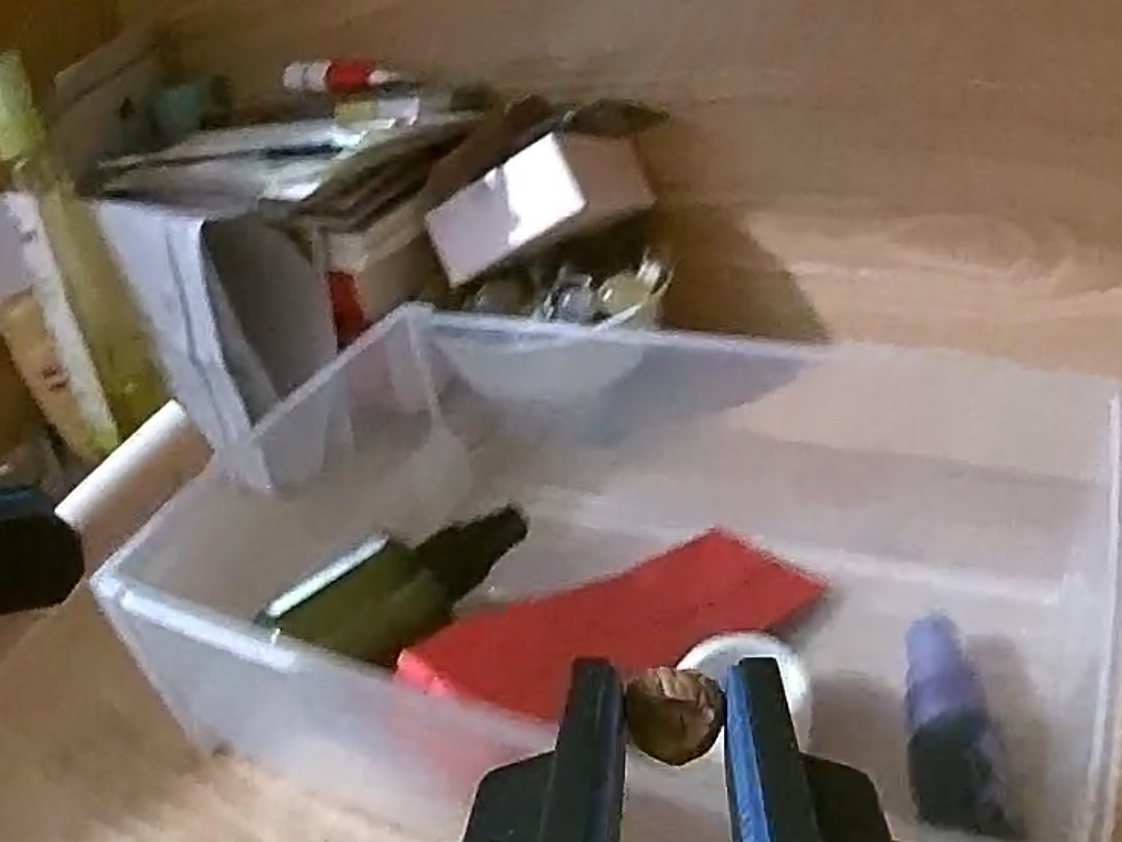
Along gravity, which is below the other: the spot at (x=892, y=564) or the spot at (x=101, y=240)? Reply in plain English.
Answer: The one that's lower is the spot at (x=892, y=564).
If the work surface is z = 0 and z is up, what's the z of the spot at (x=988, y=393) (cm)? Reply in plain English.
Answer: The spot at (x=988, y=393) is 6.8 cm above the work surface.
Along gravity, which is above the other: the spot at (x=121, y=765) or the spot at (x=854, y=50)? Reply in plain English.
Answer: Of the spot at (x=121, y=765) and the spot at (x=854, y=50), the spot at (x=854, y=50) is higher.
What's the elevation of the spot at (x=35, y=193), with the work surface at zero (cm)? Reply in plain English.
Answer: The spot at (x=35, y=193) is 15.6 cm above the work surface.
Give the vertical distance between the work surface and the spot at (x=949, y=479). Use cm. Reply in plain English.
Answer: The spot at (x=949, y=479) is 3.5 cm above the work surface.
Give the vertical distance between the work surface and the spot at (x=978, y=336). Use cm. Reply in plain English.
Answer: Relative to the work surface, the height of the spot at (x=978, y=336) is 1.9 cm.
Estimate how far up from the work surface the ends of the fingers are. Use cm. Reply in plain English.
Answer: The fingertips are 11.3 cm off the work surface.
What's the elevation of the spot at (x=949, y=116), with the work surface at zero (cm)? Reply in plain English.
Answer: Measured up from the work surface, the spot at (x=949, y=116) is at 11.5 cm.
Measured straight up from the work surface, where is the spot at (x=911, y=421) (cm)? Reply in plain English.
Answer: The spot at (x=911, y=421) is 5.5 cm above the work surface.
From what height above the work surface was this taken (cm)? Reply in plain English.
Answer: The camera is 21.7 cm above the work surface.
